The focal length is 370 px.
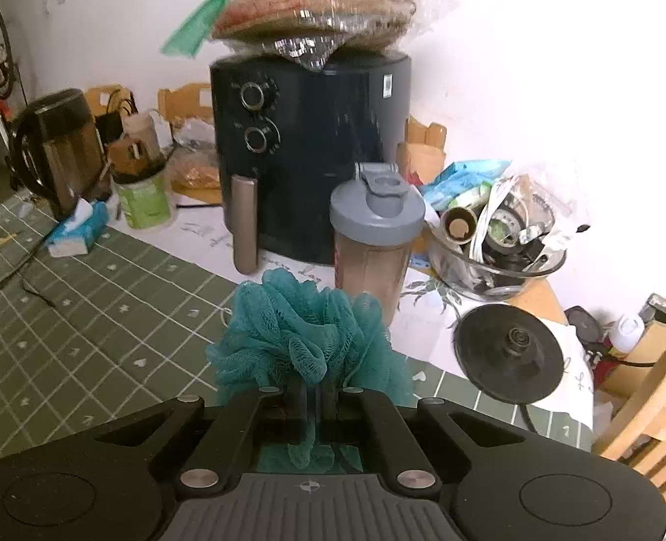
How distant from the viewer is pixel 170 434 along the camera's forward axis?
68mm

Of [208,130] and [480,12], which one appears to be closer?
[480,12]

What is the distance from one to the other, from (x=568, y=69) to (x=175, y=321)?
2.308ft

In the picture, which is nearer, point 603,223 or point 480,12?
point 480,12

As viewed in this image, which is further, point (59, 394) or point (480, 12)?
point (480, 12)

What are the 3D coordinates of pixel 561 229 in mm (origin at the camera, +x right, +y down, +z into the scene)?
(283, -53, 393)

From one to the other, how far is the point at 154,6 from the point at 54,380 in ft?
3.23

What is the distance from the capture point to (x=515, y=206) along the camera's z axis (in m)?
0.41

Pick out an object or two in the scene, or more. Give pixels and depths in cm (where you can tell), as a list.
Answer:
- shaker bottle (376, 243): 31.3 cm
- teal mesh bath pouf (304, 336)

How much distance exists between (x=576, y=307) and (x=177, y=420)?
26.92 inches

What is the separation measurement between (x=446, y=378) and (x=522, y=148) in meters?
0.44

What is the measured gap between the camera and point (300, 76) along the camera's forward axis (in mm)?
337

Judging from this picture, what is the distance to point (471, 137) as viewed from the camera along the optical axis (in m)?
0.61

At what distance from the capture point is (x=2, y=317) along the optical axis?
0.40 metres

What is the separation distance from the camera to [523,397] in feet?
1.12

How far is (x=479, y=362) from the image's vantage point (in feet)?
1.24

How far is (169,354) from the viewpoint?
1.251 feet

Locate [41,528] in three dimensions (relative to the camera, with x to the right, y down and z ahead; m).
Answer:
(-0.045, 0.041, 0.033)
